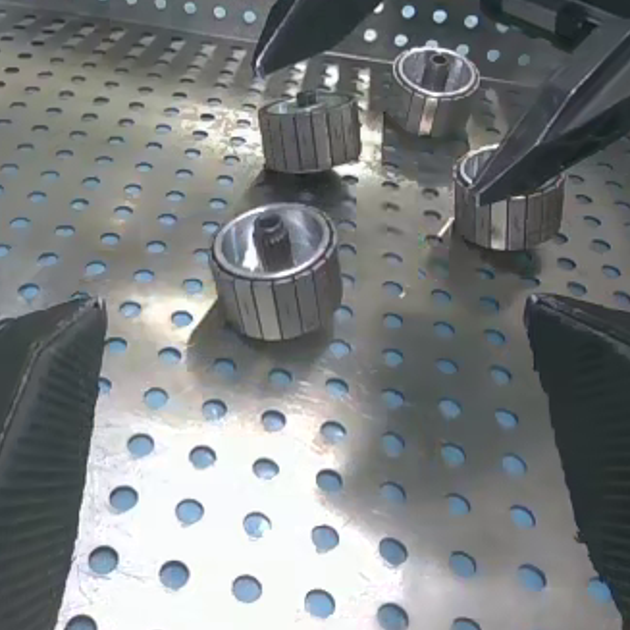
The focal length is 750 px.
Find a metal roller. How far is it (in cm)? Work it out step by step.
Position in the image: (274, 253)
Opposite edges: (263, 206), (292, 336)
Span in pixels = √((292 − 263)² + (336 − 206)²) = 133 px
Real span ≈ 3.9 cm
Distance = focal length × real span / span in pixels = 750 × 3.9 / 133 = 22.0 cm
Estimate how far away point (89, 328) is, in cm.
9.6
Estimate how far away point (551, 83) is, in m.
0.186
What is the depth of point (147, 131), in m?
0.296
